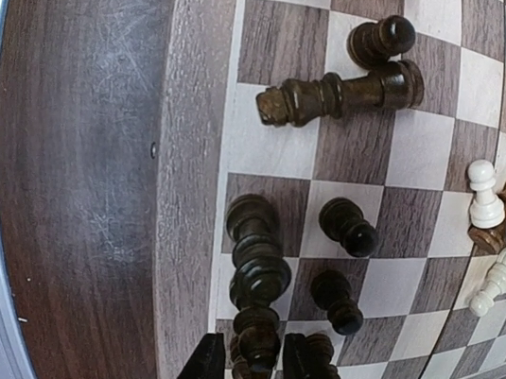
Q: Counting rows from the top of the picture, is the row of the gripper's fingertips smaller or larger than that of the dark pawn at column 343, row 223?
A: larger
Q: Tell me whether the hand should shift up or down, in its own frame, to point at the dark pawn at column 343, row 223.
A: up
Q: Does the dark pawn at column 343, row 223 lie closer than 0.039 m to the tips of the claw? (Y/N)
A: N
